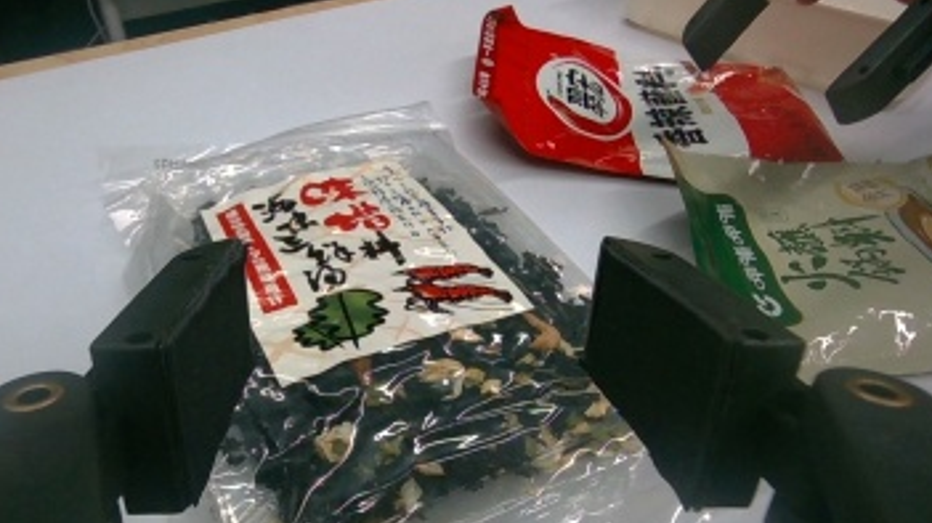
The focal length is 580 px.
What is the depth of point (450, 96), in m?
0.383
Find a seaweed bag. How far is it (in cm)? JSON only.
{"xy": [434, 463], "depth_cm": 17.1}
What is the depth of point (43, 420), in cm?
7.1
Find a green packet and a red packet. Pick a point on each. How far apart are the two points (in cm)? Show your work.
Green packet: at (821, 234), depth ≈ 27.3 cm
Red packet: at (585, 104), depth ≈ 36.0 cm
Offset in the image plane ≈ 12.4 cm
Depth offset = 36.0 - 27.3 = 8.7 cm
Straight-line distance = √(offset in the image plane² + depth offset²) = √(12.4² + 8.7²) = 15.1 cm
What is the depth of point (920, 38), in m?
0.198
